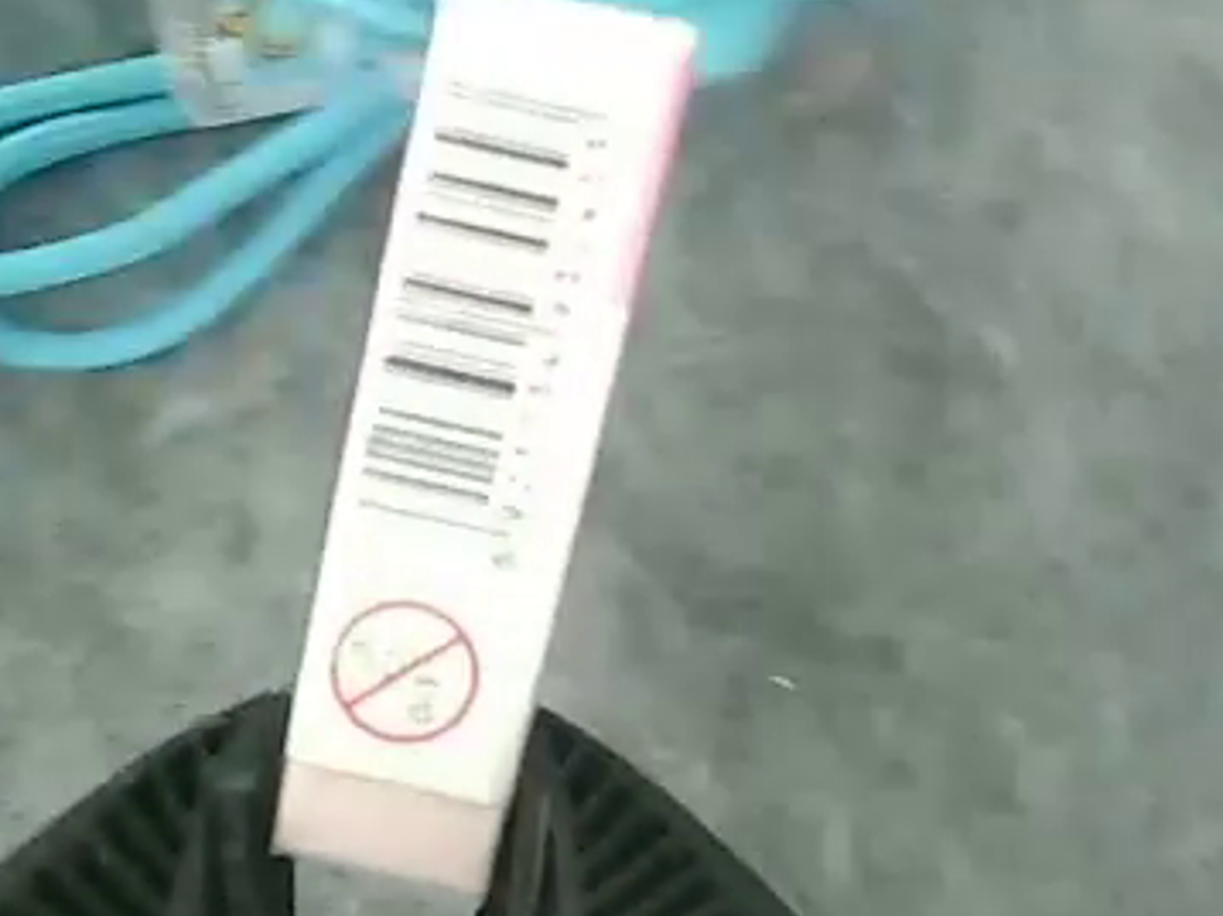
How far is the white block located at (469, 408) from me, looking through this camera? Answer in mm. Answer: 108 mm.
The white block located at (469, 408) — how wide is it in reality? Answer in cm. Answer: 1.7 cm.
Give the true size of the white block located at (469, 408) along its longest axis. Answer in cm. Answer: 6.4 cm.
